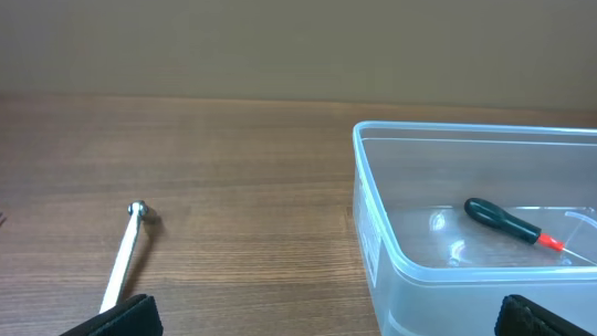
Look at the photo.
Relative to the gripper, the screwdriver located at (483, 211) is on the right.
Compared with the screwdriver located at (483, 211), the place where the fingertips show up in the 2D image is lower.
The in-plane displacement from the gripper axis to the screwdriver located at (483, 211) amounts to 15.8 cm right and 11.6 cm down.
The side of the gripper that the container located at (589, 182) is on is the right.
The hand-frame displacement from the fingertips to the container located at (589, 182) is 28.5 cm right, 9.8 cm down and 28.4 cm forward.
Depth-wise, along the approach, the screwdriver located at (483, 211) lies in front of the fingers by 25.1 cm.
